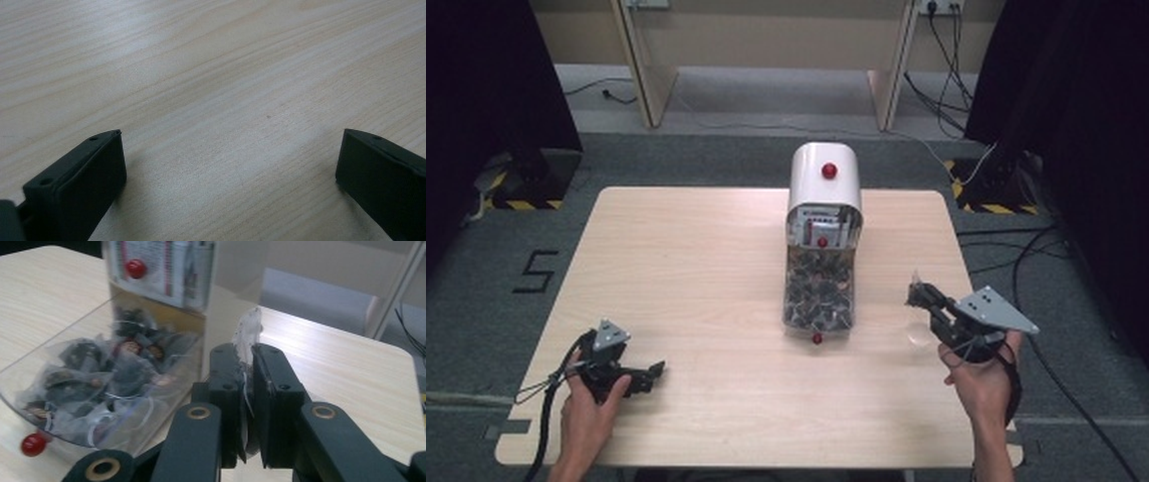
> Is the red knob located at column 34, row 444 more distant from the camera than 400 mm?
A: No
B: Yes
A
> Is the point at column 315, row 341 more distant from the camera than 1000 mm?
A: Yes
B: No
B
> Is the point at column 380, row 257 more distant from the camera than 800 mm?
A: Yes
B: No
A
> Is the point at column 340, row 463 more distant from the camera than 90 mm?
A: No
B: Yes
A
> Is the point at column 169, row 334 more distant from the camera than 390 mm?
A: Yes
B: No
B
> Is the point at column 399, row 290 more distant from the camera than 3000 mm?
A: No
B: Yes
A
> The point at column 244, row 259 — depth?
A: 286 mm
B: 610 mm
A
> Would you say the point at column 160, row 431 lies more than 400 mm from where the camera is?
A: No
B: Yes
A
